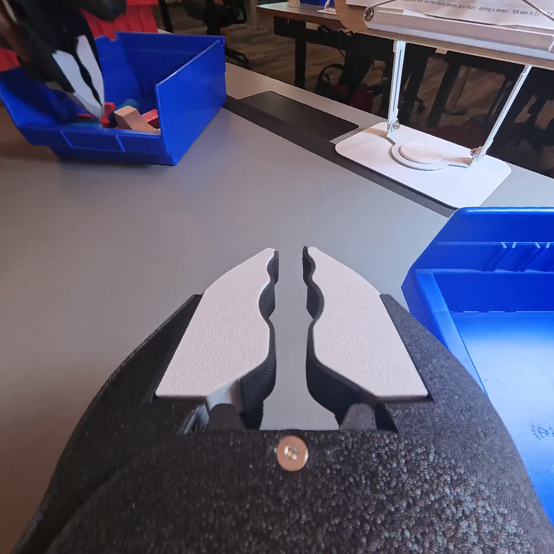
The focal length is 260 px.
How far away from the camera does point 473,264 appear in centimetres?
18.5

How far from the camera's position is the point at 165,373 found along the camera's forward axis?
0.234ft

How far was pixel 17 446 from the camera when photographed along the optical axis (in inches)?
7.14

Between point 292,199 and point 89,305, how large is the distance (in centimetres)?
24.1

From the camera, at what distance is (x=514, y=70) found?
1102 mm

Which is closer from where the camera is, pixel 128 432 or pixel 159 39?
pixel 128 432

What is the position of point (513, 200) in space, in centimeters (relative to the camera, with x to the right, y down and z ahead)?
(30.6, -9.9, 32.0)

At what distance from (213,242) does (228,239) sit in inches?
0.65

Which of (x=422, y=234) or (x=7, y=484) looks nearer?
(x=7, y=484)

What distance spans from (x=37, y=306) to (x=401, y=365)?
0.992ft

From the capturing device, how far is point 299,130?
18.02 inches

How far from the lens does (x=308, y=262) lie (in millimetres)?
120

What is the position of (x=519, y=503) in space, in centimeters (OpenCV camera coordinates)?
(4.3, 4.0, 4.5)

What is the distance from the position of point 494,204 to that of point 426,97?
306.7cm

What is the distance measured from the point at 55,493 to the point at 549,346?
30.0 centimetres

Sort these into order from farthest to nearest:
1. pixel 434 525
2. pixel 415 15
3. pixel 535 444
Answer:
pixel 415 15
pixel 535 444
pixel 434 525

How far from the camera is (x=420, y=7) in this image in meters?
0.258

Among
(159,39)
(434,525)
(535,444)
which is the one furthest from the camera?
(159,39)

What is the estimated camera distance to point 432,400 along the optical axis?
61 mm

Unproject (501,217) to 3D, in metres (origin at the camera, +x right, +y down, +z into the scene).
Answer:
(0.141, -0.037, 0.157)

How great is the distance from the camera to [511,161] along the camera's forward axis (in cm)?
150.9

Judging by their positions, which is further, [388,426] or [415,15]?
[415,15]

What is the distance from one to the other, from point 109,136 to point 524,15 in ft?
1.496
